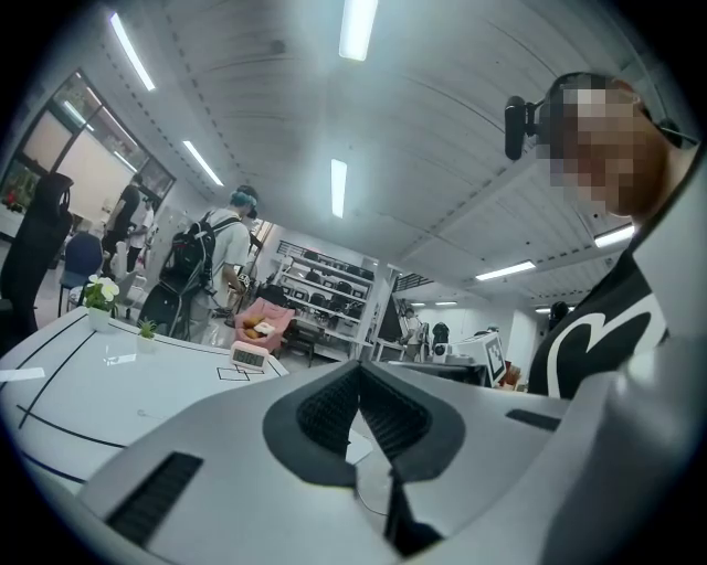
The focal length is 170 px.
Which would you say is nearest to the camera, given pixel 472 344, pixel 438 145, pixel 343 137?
pixel 472 344

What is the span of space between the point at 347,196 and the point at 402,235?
52.90 inches

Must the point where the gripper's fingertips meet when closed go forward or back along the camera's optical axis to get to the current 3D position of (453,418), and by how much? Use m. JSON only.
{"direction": "back", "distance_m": 0.058}

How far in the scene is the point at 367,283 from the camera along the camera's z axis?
3.68 meters

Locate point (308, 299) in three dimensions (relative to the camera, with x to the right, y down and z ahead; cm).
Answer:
(-101.6, 39.5, 351.2)

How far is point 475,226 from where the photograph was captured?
2199mm

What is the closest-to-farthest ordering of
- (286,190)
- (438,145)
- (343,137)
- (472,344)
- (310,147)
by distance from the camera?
(472,344)
(438,145)
(343,137)
(310,147)
(286,190)

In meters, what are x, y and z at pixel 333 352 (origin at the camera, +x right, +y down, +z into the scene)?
(-0.497, 1.551, 3.445)

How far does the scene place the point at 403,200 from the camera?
7.624 ft

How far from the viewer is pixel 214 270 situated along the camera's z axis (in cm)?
92.1

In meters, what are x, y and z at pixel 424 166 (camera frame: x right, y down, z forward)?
(0.800, -1.347, 1.642)

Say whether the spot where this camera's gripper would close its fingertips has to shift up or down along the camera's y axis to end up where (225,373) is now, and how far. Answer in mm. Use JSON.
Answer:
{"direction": "down", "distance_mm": 239}

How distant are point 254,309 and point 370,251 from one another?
9.380ft

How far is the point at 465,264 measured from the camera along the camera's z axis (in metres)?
3.35

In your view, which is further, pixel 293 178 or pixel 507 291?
pixel 507 291

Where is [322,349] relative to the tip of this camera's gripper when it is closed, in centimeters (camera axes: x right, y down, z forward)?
(-74.1, 141.9, 331.6)

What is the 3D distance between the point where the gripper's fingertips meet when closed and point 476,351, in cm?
17.4

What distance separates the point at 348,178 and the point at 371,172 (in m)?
0.39

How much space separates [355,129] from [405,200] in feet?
4.03

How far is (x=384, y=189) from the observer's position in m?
2.23

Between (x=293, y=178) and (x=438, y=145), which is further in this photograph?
(x=293, y=178)

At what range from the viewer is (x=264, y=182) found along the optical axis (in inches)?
108.68

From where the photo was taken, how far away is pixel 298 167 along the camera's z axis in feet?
7.27

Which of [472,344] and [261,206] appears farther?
[261,206]

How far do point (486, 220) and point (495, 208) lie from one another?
278 mm

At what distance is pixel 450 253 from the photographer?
3171 mm

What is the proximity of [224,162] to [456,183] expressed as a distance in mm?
3913
